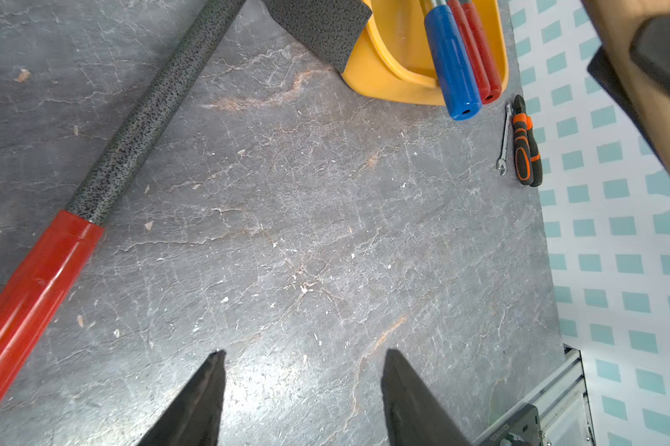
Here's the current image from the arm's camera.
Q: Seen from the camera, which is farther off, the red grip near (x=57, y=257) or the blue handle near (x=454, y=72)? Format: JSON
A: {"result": "blue handle"}
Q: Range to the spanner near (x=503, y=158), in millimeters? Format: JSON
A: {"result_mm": 482}
